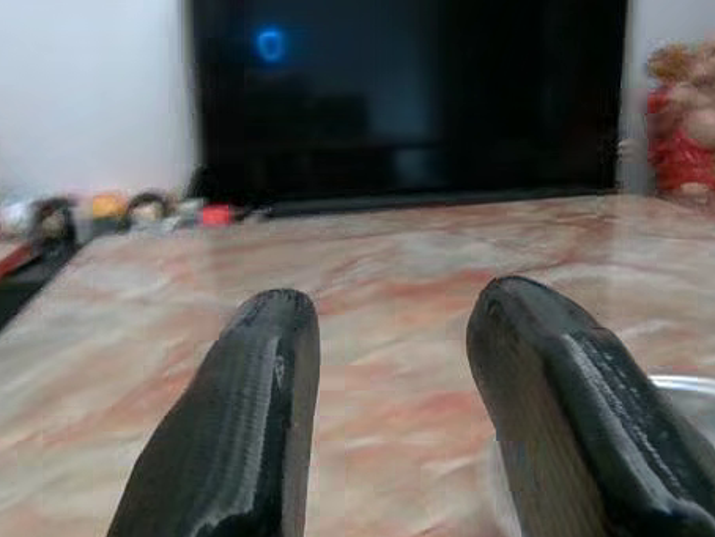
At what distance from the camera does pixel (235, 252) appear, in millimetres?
Roughly 816mm.
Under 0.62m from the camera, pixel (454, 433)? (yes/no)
yes
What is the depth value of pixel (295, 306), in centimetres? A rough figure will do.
Depth: 9cm.
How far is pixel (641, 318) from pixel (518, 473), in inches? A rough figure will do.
~19in
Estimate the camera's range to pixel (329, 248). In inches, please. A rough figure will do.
32in.
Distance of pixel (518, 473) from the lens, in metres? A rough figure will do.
It's roughly 0.09m from the lens.
